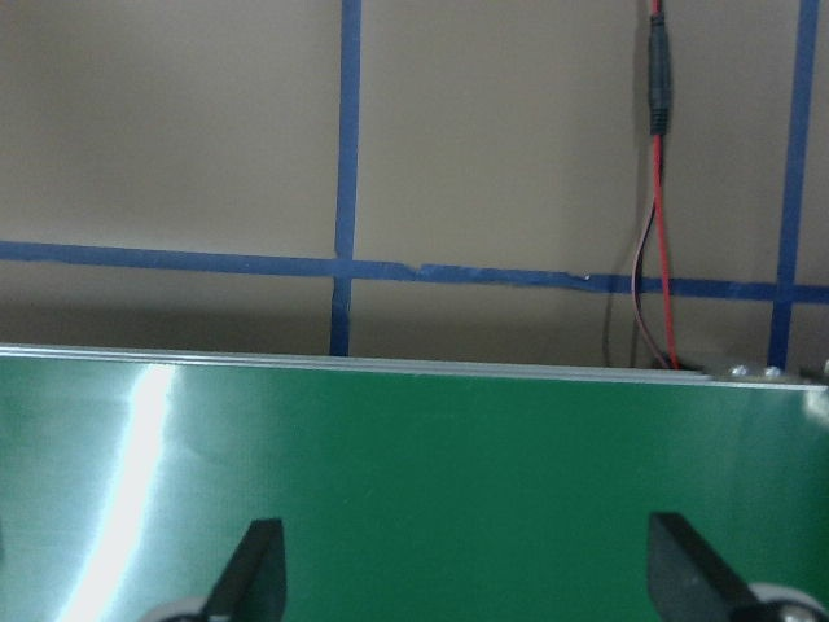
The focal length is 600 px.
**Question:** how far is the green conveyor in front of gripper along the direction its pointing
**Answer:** approximately 10.1 centimetres

